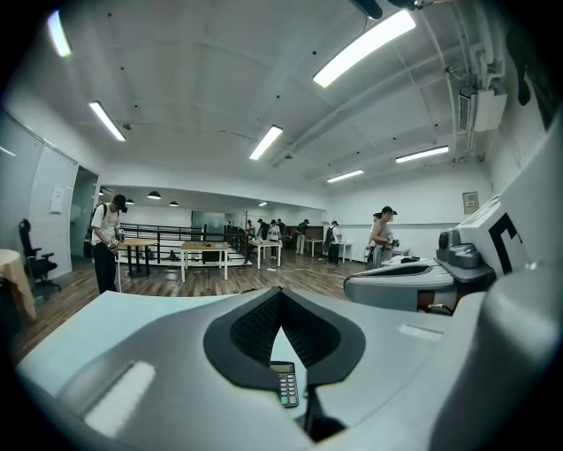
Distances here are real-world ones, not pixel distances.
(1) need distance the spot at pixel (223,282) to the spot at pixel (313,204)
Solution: around 4.29 meters
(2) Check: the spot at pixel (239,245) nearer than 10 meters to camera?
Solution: yep
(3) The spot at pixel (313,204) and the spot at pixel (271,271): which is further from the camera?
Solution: the spot at pixel (313,204)
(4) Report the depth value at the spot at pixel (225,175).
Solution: around 3.63 meters
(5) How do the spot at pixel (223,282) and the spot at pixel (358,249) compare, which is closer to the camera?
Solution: the spot at pixel (223,282)
